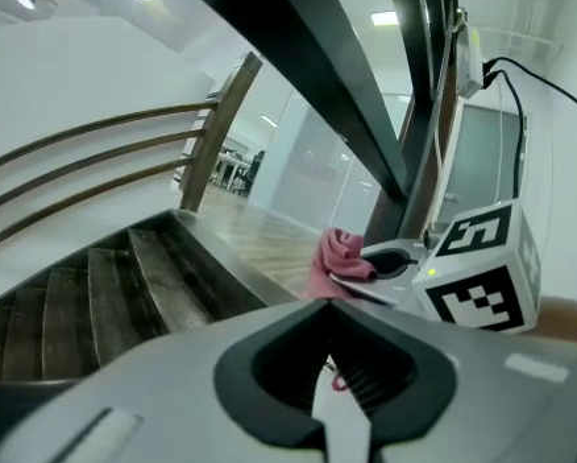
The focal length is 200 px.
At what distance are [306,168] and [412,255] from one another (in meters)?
2.883

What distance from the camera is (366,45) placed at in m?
2.241

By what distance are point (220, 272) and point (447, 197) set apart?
229.0 cm

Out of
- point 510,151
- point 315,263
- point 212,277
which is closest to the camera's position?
point 315,263

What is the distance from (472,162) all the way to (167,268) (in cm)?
280.9

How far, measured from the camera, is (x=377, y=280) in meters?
0.174

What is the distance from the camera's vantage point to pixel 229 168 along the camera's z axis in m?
4.664

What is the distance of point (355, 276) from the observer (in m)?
0.188

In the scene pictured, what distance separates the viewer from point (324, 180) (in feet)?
8.808

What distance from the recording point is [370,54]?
7.286ft

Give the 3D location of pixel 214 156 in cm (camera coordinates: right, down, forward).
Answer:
(-50.1, -47.8, 125.1)

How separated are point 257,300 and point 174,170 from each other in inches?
40.79

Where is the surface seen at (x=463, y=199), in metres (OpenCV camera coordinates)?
(1.900, -0.302, 1.662)

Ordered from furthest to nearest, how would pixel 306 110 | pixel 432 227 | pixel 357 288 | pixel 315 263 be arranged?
pixel 306 110
pixel 315 263
pixel 357 288
pixel 432 227

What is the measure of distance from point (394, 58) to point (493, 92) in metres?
1.512

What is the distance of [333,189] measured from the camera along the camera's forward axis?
2588 mm

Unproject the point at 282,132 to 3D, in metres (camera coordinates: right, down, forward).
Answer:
(-0.128, -1.484, 2.817)

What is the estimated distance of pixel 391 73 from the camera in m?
2.069

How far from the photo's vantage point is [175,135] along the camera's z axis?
1.100 meters

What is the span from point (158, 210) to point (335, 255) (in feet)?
4.337

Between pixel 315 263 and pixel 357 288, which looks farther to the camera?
pixel 315 263

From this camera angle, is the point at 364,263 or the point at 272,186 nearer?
the point at 364,263

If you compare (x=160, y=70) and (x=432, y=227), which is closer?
(x=432, y=227)
